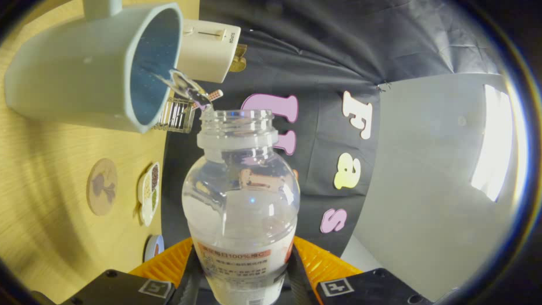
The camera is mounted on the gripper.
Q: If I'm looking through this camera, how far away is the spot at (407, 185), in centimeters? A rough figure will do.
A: 128
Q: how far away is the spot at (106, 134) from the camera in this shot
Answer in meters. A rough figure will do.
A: 0.17
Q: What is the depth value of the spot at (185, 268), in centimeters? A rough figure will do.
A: 8
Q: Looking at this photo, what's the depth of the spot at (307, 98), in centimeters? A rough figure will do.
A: 101
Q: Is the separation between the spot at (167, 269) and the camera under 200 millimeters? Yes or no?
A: yes
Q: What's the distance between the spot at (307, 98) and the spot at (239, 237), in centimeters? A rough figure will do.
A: 104
